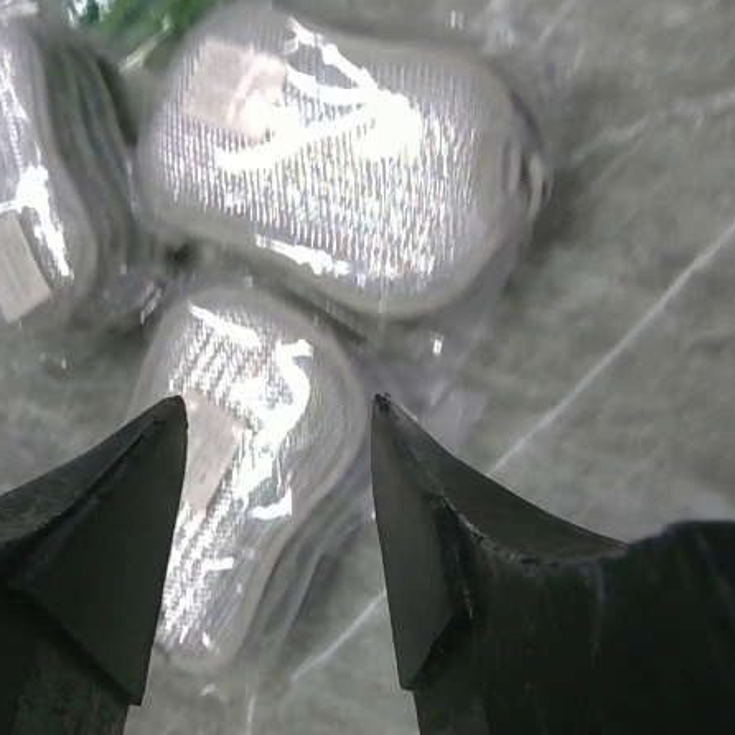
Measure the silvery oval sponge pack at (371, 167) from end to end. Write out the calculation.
Real size ≈ 14.9 cm
Edges: (166, 85), (527, 229)
Apparent size = √((527 − 166)² + (229 − 85)²) = 389 px
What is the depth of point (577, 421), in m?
0.247
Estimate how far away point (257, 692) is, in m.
0.302
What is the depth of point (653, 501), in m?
0.237
